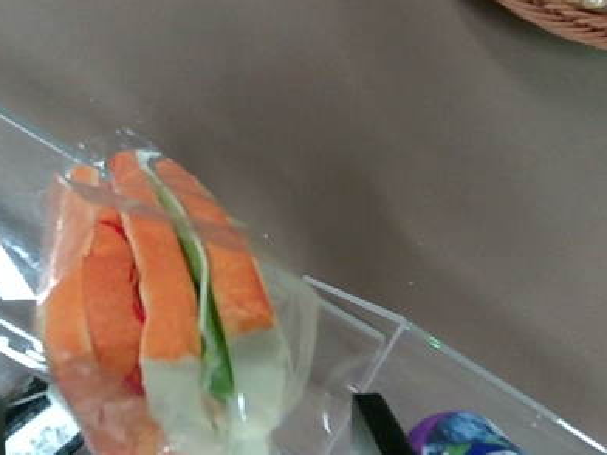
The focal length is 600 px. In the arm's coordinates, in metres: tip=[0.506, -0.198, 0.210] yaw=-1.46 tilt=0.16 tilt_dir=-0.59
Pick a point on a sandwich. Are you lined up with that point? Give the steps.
Sandwich: at (168, 348)
Where the gripper would land: (183, 400)
Gap right in the image ≈ -0.004 m
Gap up in the image ≈ 0.023 m
Image right, in the arm's axes = (cos(yaw), sin(yaw)) = (cos(-1.46), sin(-1.46)) = (0.111, -0.994)
Image up, in the arm's axes = (-sin(yaw), cos(yaw)) = (0.994, 0.111)
Move = gap right × image right + gap up × image up = -0.004 × (0.111, -0.994) + 0.023 × (0.994, 0.111) = (0.022, 0.007) m
New position = tip + move = (0.506, -0.198) + (0.022, 0.007) = (0.528, -0.191) m
Distance to move = √(0.022² + 0.007²) = 0.023 m
Lined up (within 0.02 m)? 0.023 ≥ 0.02, so no
